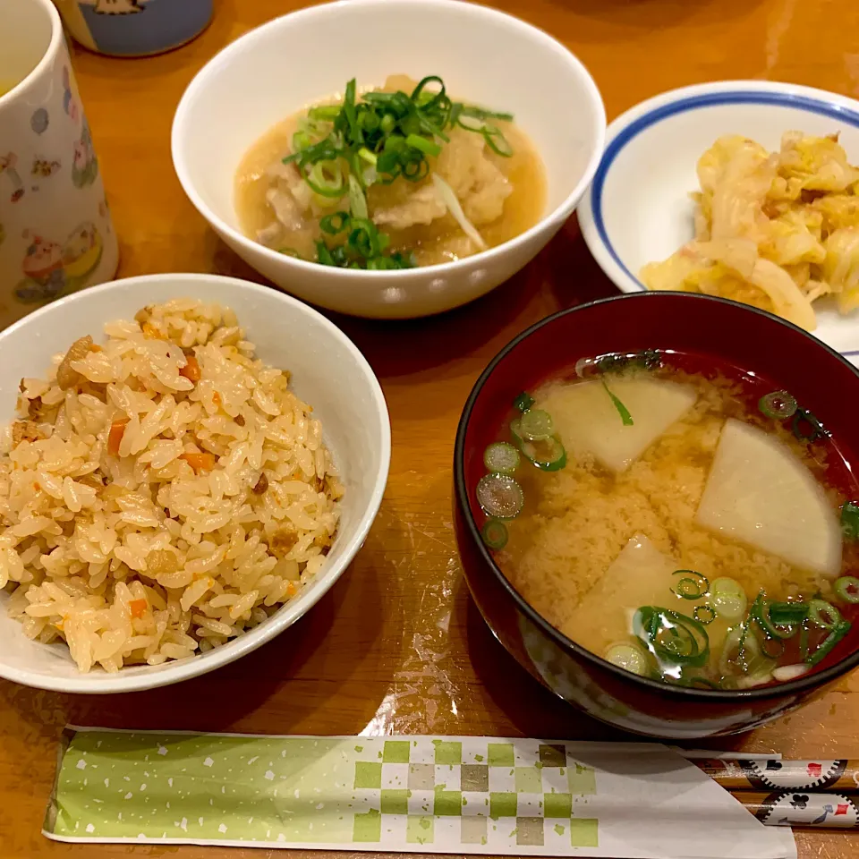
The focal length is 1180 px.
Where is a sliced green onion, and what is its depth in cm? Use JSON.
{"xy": [672, 635], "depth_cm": 28.5}
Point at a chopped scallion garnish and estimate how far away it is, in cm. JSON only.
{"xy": [385, 154], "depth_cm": 36.4}
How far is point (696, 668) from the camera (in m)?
0.282
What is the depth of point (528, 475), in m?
0.308
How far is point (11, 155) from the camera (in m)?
0.319
